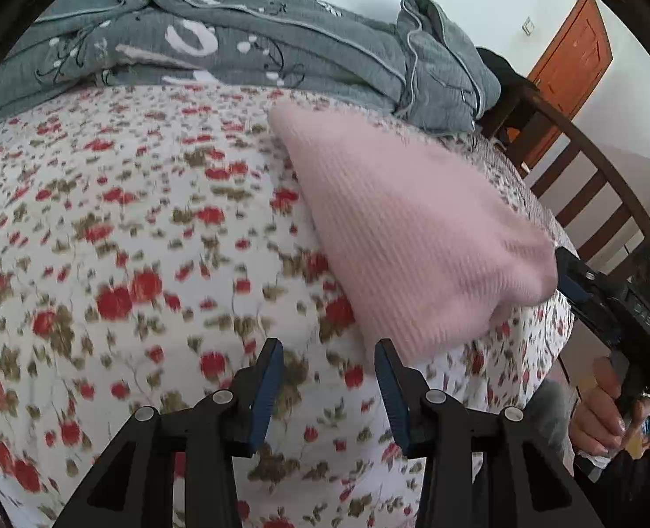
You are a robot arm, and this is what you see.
Q: Tell me the distance from the camera to the point at (465, 103). (in mm) Just the number.
A: 489
Q: Tell me if the point at (487, 360) is beyond 500mm from the camera. Write 1 for yes and 0 for no.
A: 0
Q: How far does the camera sit from the point at (141, 333)? (in mm) Just the number.
A: 110
Q: How far is the point at (196, 254) from me, looking through this camera? (in mm) Just the number.
A: 151
Q: Which is farther out, the point at (147, 231) or the point at (190, 460)?
A: point at (147, 231)
Q: what depth is the point at (398, 213) at
(in mm) Just the number.
A: 168
